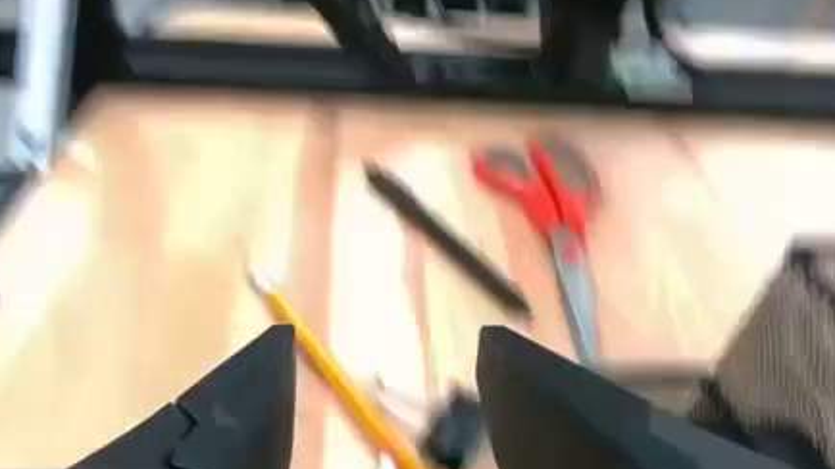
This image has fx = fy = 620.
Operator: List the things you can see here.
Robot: There are red-handled scissors, a yellow pencil, a thin dark stick like a pen or marker, a small dark object, a grey-brown textured item, and two dark gripper jaws on or above a wooden surface.
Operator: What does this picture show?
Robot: A blurry view from a gripper, with its two dark jaws over a light wooden surface where a yellow pencil, a dark pen-like stick and red-handled scissors are lying.
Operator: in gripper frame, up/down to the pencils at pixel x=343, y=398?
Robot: Shift 9.3 cm down to line up.
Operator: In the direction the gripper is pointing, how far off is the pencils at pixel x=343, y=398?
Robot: About 11.9 cm.
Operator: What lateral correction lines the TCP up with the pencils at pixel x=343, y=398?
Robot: Roughly 0.4 cm left.
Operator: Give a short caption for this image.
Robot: Gripper above stationery on a wooden surface
